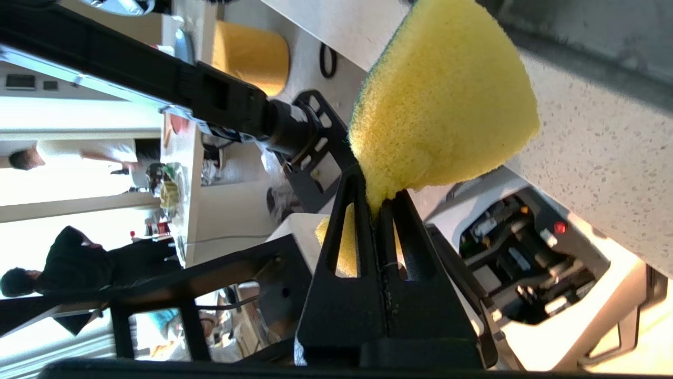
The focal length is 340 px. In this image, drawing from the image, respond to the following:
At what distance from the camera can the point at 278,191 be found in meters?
2.143

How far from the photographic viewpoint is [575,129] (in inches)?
11.50

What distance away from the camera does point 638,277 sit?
76.5 cm

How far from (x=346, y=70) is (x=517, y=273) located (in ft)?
4.540

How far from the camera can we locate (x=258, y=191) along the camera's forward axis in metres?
2.265

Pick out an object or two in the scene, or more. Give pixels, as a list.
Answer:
- sponge [441,100]

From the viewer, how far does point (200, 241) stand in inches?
63.48

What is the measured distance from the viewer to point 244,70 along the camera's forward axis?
215.0 cm

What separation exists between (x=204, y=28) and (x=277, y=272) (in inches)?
42.56

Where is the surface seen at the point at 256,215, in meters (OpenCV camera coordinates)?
(-0.467, 0.143, 1.967)

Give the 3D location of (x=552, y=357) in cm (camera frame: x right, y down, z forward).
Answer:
(58.0, 44.9, 90.3)

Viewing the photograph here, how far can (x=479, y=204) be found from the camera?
1047 mm

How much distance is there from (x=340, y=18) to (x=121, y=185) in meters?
3.960

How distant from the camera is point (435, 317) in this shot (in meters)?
0.076

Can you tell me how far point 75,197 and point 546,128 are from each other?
426.4cm

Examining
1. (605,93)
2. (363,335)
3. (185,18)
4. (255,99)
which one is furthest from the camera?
(185,18)

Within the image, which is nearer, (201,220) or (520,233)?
(520,233)

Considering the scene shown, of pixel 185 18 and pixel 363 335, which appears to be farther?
pixel 185 18
